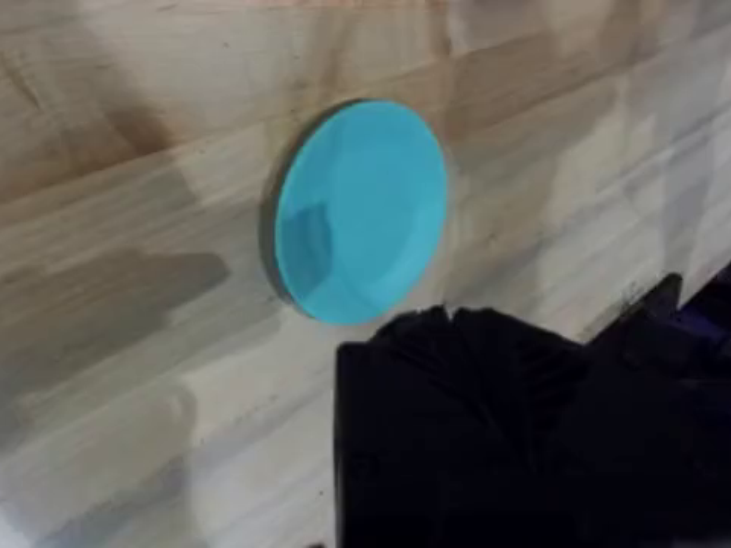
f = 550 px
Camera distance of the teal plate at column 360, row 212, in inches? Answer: 11.3 in
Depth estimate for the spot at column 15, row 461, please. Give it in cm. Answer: 20.5 cm
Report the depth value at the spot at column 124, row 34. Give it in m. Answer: 0.190 m
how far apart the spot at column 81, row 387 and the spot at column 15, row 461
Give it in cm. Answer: 3.6 cm
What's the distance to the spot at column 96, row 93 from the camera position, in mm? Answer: 189 mm
